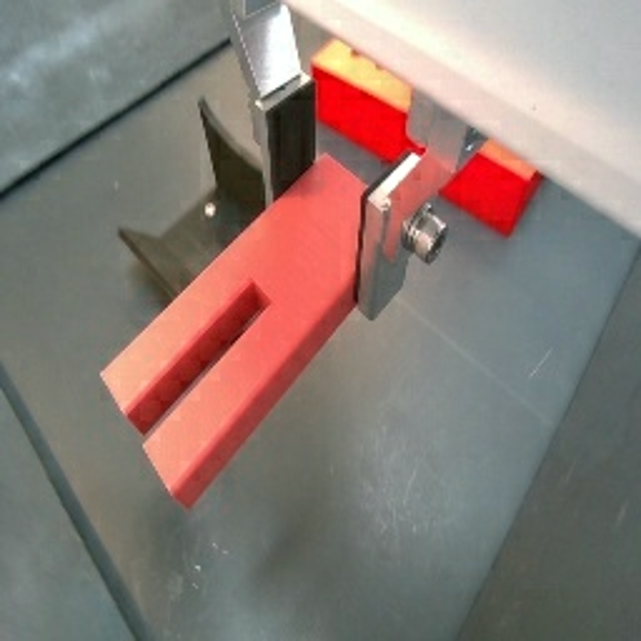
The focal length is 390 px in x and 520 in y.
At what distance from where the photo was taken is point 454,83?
0.067 metres

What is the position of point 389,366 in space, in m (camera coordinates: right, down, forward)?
(0.057, 0.026, 0.295)

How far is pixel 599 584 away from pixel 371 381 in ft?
0.502

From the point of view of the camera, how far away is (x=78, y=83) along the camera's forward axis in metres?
0.431

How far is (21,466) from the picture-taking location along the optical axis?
25.4cm

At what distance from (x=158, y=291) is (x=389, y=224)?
0.916 ft

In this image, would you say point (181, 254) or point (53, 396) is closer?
point (53, 396)

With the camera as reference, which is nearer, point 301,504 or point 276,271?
point 276,271

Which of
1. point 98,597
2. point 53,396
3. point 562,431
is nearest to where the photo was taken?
point 98,597

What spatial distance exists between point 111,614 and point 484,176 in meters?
0.358

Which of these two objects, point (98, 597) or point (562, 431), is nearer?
point (98, 597)

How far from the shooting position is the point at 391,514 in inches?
9.76

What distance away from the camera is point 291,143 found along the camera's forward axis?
13.7 centimetres

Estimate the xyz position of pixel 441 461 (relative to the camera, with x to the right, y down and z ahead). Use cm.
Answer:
(8.6, 7.1, 26.2)

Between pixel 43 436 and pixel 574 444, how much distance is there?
1.193ft

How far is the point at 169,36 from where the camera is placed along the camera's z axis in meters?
0.479

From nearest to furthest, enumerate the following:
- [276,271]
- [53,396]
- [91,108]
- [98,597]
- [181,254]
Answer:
[276,271]
[98,597]
[53,396]
[181,254]
[91,108]

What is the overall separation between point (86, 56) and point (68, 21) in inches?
1.20

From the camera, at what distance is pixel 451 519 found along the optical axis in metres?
0.245

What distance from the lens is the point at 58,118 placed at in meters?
0.422

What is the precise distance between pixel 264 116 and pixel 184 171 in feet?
1.030

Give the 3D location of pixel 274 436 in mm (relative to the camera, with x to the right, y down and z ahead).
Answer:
(-27, 61, 275)

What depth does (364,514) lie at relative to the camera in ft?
0.816
